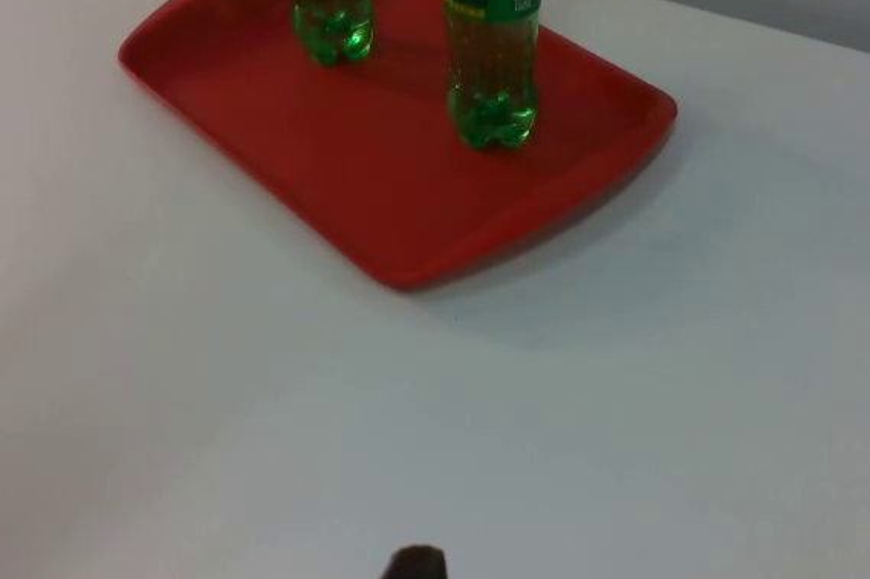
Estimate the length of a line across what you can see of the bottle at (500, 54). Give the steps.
Actual size ~ 5.3 cm
Edge pixels: (450, 54), (534, 54)
Apparent size = 534 - 450 = 84 px
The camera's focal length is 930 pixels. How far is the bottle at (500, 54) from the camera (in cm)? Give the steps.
Distance = focal length * actual size / apparent size = 930 * 5.3 / 84 = 58.7 cm
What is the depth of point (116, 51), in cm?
73.0
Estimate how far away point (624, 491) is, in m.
0.450
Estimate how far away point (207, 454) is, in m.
0.471
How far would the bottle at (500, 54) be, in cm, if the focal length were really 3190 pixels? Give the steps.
Distance = focal length * actual size / apparent size = 3190 * 5.3 / 84 = 201.3 cm
